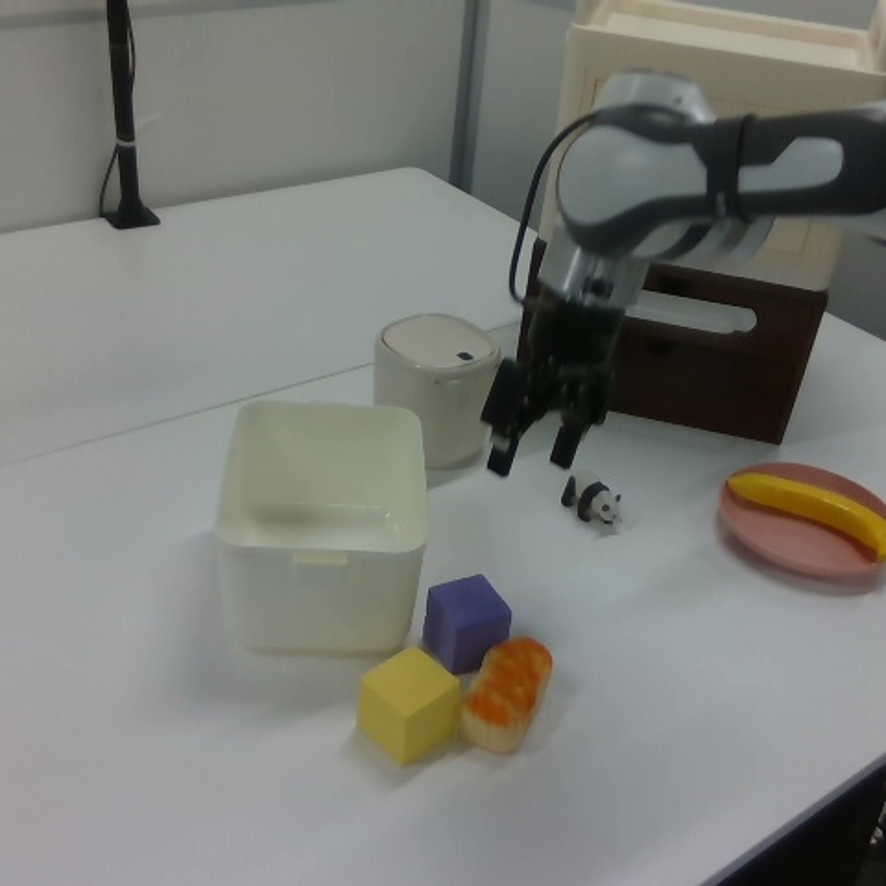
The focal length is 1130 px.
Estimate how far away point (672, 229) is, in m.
0.795
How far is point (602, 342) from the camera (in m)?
0.945
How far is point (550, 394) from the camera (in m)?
0.959
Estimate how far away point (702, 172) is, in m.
0.728
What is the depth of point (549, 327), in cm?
94.4
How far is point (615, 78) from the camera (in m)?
0.889
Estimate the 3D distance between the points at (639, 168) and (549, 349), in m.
0.221
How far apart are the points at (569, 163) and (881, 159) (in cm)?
21.9
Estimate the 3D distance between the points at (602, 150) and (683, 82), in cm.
15.1
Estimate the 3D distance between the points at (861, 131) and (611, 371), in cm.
38.7
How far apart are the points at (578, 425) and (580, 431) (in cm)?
0.7
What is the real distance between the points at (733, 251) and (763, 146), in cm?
15.8
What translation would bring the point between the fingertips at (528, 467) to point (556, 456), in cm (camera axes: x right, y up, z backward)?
2.8, 1.0, -3.3
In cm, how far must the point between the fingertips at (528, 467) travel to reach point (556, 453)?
4.5
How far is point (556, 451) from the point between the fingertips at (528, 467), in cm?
4.5
